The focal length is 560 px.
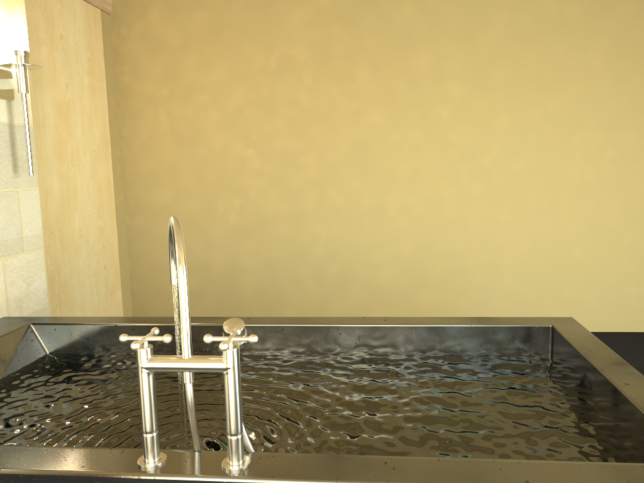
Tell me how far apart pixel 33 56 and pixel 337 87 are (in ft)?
6.66

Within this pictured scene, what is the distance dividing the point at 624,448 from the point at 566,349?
1.53ft

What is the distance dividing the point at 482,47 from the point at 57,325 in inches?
132

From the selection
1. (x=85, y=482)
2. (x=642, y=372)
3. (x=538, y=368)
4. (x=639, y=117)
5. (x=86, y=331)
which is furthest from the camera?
(x=639, y=117)

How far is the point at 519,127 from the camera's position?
4.08m

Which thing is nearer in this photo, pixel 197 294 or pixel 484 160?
pixel 484 160

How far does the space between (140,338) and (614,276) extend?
3.98m

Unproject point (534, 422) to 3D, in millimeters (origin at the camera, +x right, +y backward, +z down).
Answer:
(540, -1414, 481)

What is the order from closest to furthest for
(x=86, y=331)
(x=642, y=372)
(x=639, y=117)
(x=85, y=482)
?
(x=85, y=482)
(x=86, y=331)
(x=642, y=372)
(x=639, y=117)

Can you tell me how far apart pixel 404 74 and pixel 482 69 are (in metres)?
0.56

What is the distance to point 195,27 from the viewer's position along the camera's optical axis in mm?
4253

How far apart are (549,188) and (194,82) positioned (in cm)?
280

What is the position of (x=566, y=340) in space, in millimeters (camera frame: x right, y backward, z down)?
(751, -1709, 330)

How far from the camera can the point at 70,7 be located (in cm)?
373

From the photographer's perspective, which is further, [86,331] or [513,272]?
[513,272]

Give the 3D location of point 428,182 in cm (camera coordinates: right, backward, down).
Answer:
(80, -420, -38)

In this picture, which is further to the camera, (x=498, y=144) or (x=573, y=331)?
(x=498, y=144)

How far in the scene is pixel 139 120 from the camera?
4.39m

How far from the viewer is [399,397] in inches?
62.6

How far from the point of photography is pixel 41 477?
1.04 m

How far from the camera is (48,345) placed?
2076 mm

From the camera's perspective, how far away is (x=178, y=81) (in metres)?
4.32

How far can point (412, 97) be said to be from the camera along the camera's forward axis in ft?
13.6
